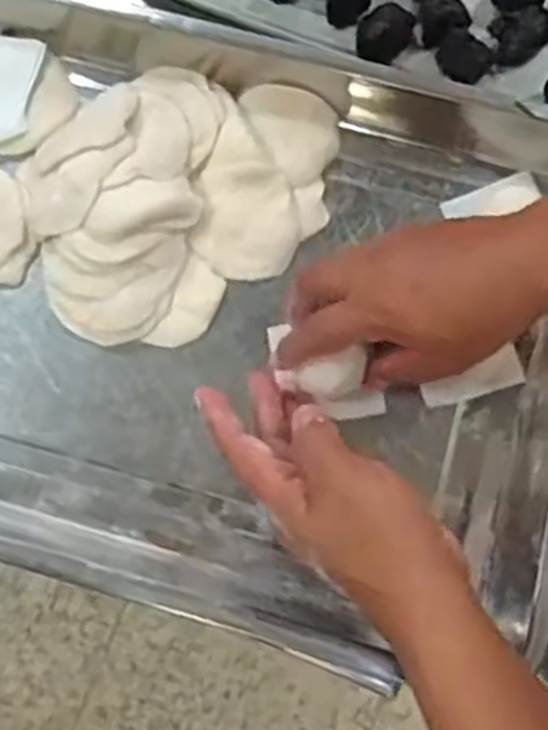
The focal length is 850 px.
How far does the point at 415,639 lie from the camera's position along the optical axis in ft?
1.287

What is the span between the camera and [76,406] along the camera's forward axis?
0.524 m

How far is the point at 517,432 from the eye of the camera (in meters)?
0.530

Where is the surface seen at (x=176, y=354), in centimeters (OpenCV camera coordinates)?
(-6.1, -0.8, 53.4)

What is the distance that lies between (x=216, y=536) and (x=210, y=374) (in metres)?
0.096

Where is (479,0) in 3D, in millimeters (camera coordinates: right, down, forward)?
(142, -251, 564)

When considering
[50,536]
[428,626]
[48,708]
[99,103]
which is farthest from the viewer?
[48,708]

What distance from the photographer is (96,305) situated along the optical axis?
0.520 metres

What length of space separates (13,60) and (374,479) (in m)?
0.368

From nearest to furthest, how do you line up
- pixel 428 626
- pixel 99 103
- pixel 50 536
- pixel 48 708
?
pixel 428 626
pixel 50 536
pixel 99 103
pixel 48 708

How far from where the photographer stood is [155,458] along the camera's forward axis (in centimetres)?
52.0

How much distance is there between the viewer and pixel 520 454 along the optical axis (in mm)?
527

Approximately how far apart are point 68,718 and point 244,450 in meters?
1.009

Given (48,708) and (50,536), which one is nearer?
(50,536)

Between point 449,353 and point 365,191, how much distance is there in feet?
0.475

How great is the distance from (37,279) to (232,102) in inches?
6.69

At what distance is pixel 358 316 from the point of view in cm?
44.4

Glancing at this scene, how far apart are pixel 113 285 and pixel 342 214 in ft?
0.513

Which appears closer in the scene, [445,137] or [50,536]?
[50,536]

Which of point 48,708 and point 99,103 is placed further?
point 48,708

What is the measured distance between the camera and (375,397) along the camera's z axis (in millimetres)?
529

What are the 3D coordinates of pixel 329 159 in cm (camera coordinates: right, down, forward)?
(3.7, -13.6, 54.9)

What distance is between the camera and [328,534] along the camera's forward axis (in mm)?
405
